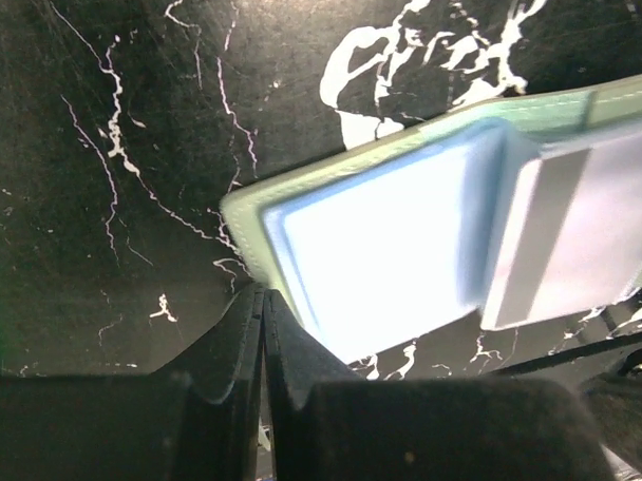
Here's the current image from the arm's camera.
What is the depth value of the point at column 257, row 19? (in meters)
0.094 meters
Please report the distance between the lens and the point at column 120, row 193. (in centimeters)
11.2 centimeters
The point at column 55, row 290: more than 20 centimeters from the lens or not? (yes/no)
no
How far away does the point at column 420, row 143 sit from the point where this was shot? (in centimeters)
12.9 centimeters
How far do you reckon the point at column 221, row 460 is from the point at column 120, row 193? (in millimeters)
82 millimeters
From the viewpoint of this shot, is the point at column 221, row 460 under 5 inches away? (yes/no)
yes
